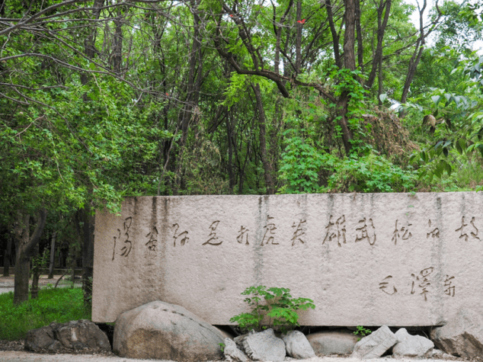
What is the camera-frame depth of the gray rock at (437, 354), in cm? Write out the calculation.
Opposite edges: (425, 355), (452, 356)
Real span across the view ≈ 31.0 cm
Span in pixels = sqrt((452 - 425)^2 + (356 - 355)^2) = 27 px
Focal length ≈ 530 px
Depth = focal length * real span / span in pixels = 530 * 31.0 / 27 = 608.5 cm
